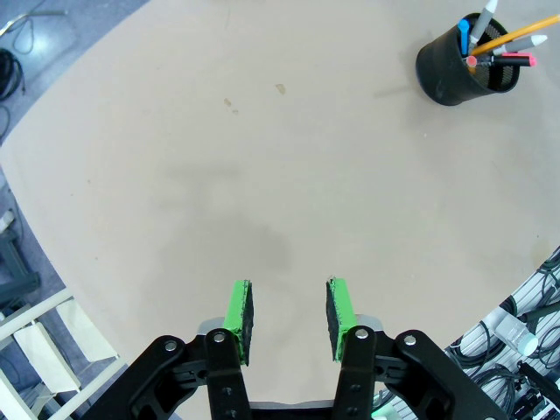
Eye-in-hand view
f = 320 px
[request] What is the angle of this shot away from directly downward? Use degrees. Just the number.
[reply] 9
